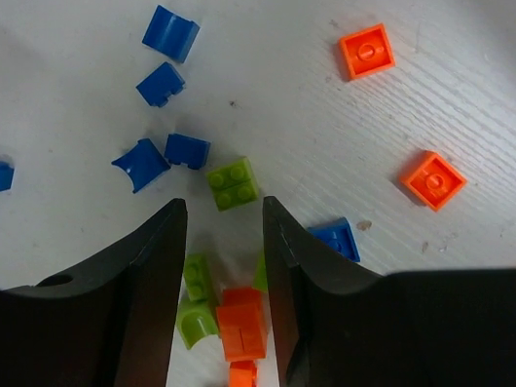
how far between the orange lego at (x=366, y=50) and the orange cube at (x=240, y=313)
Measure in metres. 0.108 m
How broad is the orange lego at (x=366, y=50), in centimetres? 1.6 cm
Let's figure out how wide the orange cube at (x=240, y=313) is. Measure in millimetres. 18 mm
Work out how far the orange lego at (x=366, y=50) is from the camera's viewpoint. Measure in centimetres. 13.8 cm
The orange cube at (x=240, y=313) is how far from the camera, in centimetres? 14.6 cm
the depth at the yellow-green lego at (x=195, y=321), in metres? 0.153 m
